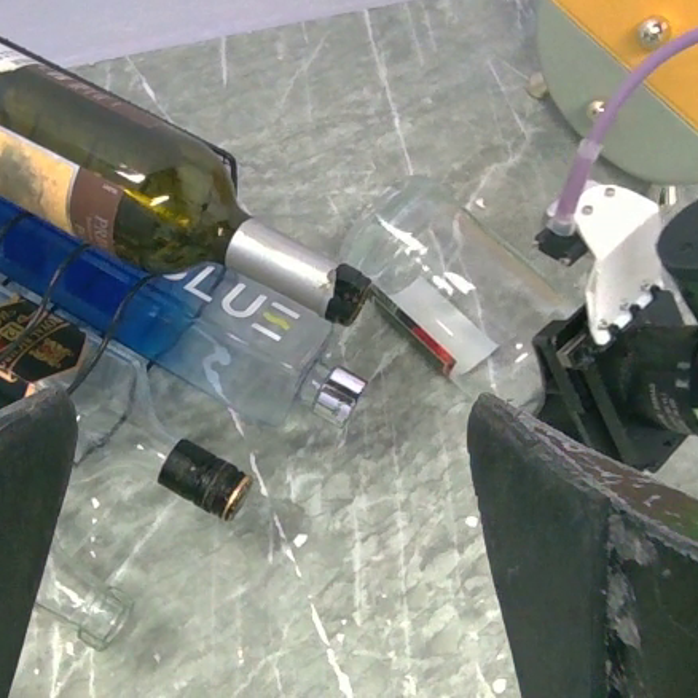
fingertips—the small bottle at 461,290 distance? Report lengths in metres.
~0.398 m.

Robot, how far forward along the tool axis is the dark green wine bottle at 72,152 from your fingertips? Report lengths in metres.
~0.193 m.

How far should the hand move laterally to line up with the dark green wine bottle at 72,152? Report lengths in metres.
0.106 m left.

